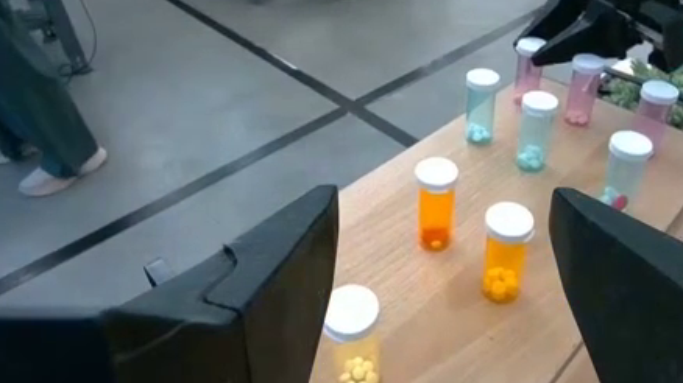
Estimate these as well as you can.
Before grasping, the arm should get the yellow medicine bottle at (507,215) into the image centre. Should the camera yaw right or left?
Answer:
right
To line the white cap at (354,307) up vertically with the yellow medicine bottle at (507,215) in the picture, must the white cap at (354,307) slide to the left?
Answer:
no
